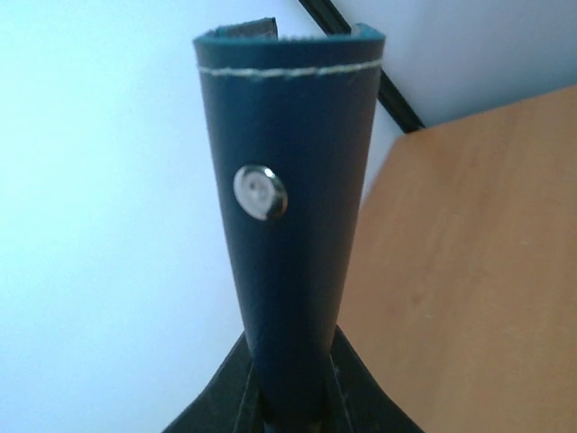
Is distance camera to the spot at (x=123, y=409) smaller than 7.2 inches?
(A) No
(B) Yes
(A)
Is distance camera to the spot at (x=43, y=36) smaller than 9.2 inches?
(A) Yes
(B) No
(B)
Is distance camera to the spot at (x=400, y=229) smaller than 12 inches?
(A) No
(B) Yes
(A)
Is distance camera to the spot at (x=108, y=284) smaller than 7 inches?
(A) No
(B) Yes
(A)
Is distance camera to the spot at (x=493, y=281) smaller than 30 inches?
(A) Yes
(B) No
(A)
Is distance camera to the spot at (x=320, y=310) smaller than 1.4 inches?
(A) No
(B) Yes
(A)
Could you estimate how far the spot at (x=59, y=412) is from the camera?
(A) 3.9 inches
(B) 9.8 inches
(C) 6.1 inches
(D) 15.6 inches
(D)
